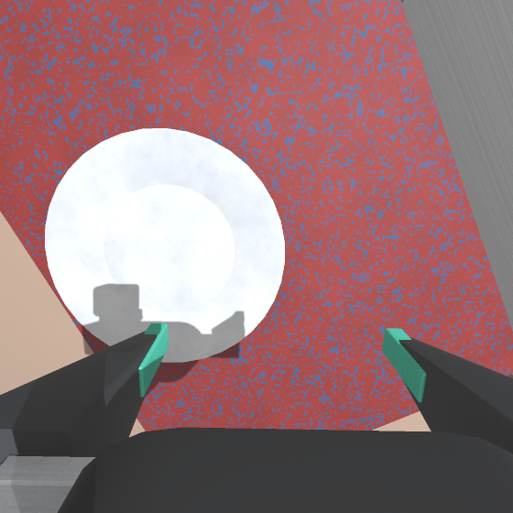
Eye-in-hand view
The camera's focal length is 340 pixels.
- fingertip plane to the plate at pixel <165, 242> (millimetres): 211
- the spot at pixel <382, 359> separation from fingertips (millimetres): 285
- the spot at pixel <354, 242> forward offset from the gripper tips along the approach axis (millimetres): 214
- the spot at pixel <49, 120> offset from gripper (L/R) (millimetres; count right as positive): -200
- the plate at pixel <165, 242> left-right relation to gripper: left
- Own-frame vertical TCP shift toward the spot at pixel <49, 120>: up
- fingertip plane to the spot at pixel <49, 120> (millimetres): 217
